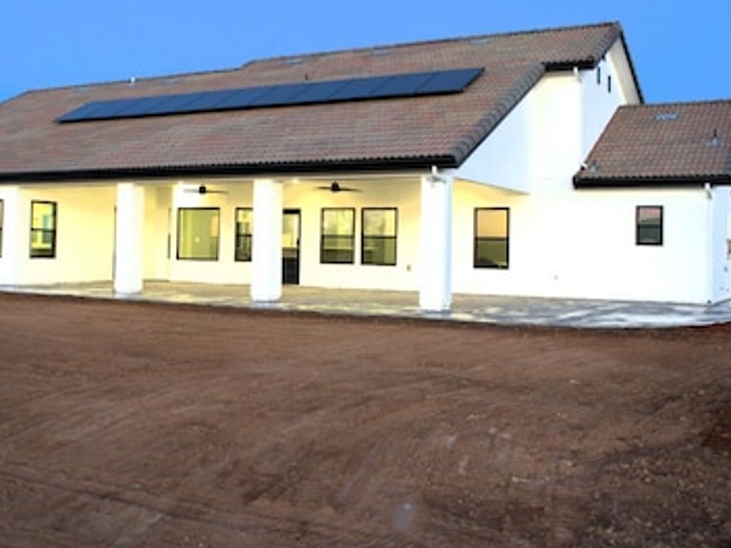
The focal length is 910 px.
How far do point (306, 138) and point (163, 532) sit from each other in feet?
46.9

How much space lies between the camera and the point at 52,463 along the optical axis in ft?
21.2

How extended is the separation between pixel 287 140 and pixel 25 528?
1448 cm

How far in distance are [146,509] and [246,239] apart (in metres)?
19.0

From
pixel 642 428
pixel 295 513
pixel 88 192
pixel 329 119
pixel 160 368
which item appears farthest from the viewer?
pixel 88 192

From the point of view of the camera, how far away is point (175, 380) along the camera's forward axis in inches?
373

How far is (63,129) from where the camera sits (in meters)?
24.4

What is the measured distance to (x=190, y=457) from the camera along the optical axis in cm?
669

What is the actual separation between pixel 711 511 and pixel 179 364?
6.46 meters

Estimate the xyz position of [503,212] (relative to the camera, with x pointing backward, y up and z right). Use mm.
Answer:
(-21786, 1470, 3269)

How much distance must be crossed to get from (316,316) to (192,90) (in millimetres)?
12352

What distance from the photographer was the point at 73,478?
6.13 m

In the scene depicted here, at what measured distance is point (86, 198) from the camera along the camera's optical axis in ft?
77.3

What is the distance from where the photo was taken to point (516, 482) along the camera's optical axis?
247 inches

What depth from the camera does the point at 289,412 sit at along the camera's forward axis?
320 inches

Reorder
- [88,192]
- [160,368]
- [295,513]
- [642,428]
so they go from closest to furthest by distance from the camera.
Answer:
[295,513], [642,428], [160,368], [88,192]

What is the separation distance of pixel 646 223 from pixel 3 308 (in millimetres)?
13687

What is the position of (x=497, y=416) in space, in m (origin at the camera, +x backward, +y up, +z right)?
(-8.03, -1.23, 1.13)

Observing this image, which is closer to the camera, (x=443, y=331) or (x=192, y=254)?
(x=443, y=331)

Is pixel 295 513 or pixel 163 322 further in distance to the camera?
pixel 163 322

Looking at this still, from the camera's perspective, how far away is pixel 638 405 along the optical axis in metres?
8.53

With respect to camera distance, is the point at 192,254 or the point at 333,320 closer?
the point at 333,320

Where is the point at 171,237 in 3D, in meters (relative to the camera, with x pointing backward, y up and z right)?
(-25.27, 1.02, -5.47)
